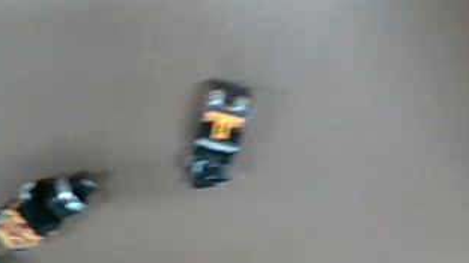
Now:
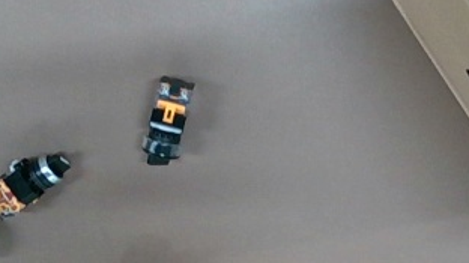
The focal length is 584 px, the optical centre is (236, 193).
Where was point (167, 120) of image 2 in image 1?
[217, 136]
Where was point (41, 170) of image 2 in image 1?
[59, 196]
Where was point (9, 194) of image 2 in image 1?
[23, 225]
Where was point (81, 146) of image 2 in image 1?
[109, 163]
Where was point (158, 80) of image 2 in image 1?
[206, 84]
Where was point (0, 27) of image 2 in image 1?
[7, 19]
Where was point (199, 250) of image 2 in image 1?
out of view
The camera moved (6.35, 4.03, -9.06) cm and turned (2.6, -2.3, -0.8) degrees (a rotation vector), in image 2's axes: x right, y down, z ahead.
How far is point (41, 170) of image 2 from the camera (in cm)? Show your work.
In image 1: (59, 196)
Lens distortion: small
Without the rotation = (59, 196) rotated by (-2.6, 2.3, 0.8) degrees = (84, 220)
Disparity in y = 220 − 170 = 50 px
Pixels from centre = 220 − 193 = 27 px
Depth = (focal length × move down − pixels from centre × move ahead) ÷ disparity = (584 × 4.03 − 27 × (-9.06)) ÷ 50 = (2353.52 − (-244.62)) ÷ 50 = 2598.14 ÷ 50 = 52.0 cm
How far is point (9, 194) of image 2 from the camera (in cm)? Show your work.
In image 1: (23, 225)
Lens distortion: small
Without the rotation = (23, 225) rotated by (-2.6, 2.3, 0.8) degrees = (48, 248)
Disparity in y = 248 − 194 = 54 px
Pixels from centre = 248 − 193 = 55 px
Depth = (focal length × move down − pixels from centre × move ahead) ÷ disparity = (584 × 4.03 − 55 × (-9.06)) ÷ 54 = (2353.52 − (-498.3)) ÷ 54 = 2851.82 ÷ 54 = 52.8 cm
